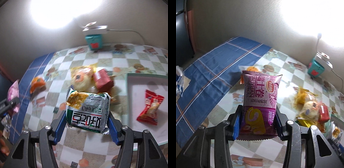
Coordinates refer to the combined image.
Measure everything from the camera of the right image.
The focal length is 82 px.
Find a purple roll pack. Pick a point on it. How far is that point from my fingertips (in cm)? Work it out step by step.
Where the fingertips would meet: at (256, 107), depth: about 13.1 cm
Purple roll pack: at (260, 101), depth: about 9.1 cm
Forward = object depth - fingertip depth = 9.1 - 13.1 = -4.0 cm
Right of the fingertips: about 0.5 cm
Down from the fingertips: about -1.8 cm
Distance = sqrt(forward^2 + right^2 + down^2) = sqrt((-4.0)^2 + 0.5^2 + (-1.8)^2) = 4.4 cm
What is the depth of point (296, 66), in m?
0.419
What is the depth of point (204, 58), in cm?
35.9
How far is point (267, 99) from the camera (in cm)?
9.3
